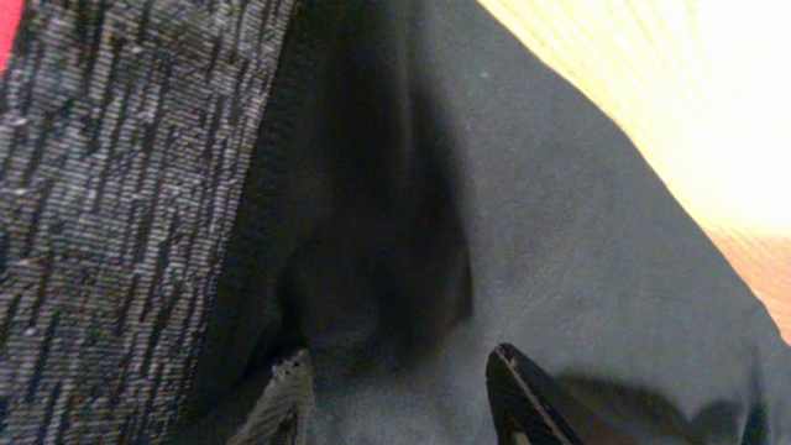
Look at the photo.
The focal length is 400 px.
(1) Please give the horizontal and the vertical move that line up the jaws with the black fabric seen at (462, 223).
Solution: 0.8 in right; 0.6 in up
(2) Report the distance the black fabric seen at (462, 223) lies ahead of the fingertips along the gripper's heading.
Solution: 1.7 in
